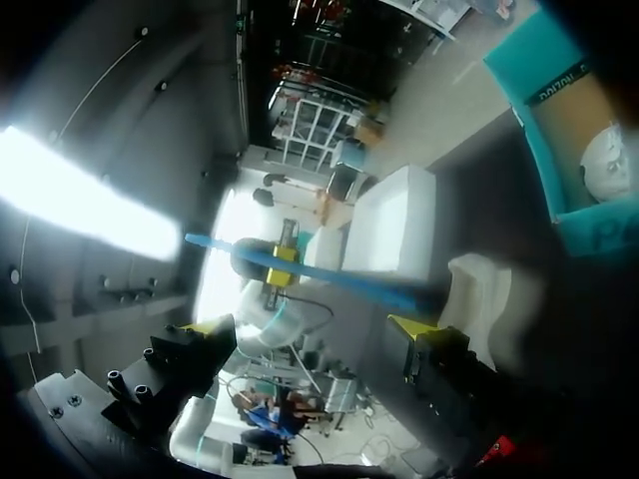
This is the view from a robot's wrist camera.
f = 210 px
[request] Say the depth of the spot at pixel (x=265, y=401).
[reply] 204 centimeters
[request] Checking: how far is the spot at pixel (x=401, y=161) from my camera right now?
[reply] 217 centimeters
[request] At what distance from the camera does the spot at pixel (x=210, y=216) appear?
[reply] 451 centimeters
[request] the camera and the spot at pixel (x=266, y=79) less than 800 centimeters apart?
[reply] Yes
[request] Would you say the spot at pixel (x=309, y=111) or the spot at pixel (x=273, y=203) is farther from the camera?
[reply] The spot at pixel (x=273, y=203)
[request] Would you say the spot at pixel (x=305, y=146) lies more than 300 centimeters from where the camera is?
[reply] Yes
